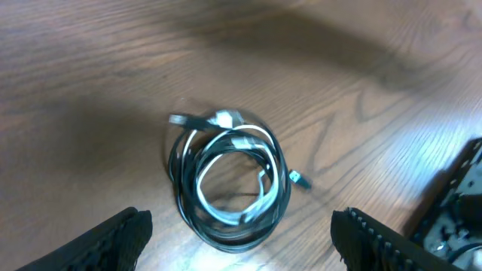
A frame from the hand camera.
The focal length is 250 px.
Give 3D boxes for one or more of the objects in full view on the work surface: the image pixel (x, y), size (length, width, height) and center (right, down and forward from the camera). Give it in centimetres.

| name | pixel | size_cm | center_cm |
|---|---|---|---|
| black USB cable | [202, 141] | [17.3, 14.9, 2.2] | [-1.1, 3.5, 28.6] |

